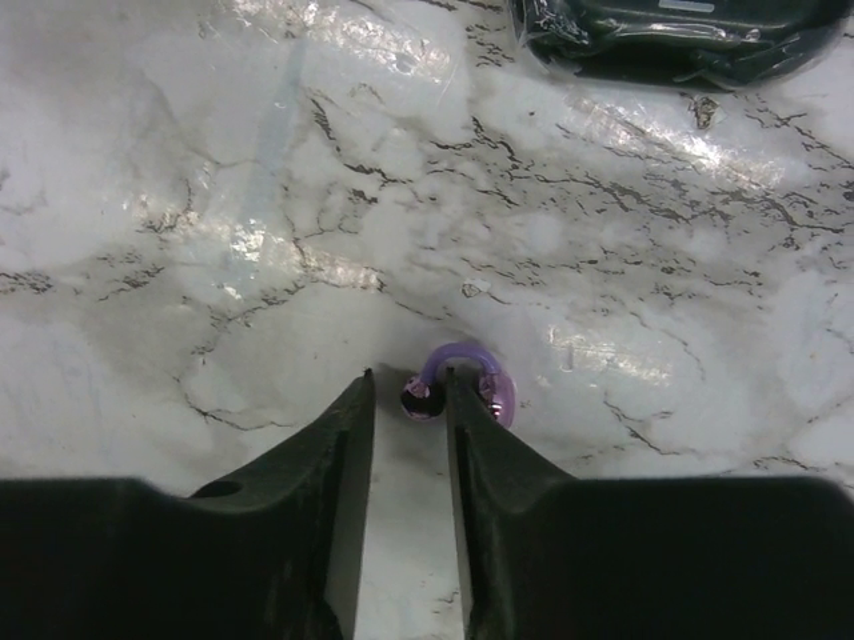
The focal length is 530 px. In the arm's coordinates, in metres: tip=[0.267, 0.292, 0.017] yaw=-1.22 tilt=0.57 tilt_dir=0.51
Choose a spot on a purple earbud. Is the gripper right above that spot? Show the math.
Purple earbud: pixel (422, 399)
Spot straight below the gripper: (409, 391)
Error right in the image ≈ 0.004 m
Error up in the image ≈ -0.003 m
Image right, in the arm's axes = (cos(yaw), sin(yaw)) = (cos(-1.22), sin(-1.22)) = (0.344, -0.939)
Image up, in the arm's axes = (-sin(yaw), cos(yaw)) = (0.939, 0.344)
Move = error right · image right + error up · image up = 0.004 · (0.344, -0.939) + (-0.003) · (0.939, 0.344) = (-0.001, -0.005) m
Target = tip + move = (0.267, 0.292) + (-0.001, -0.005) = (0.266, 0.287) m
Length of the move = √((-0.001)² + (-0.005)²) = 0.005 m
Lined up (within 0.02 m)? 0.005 < 0.02, so yes
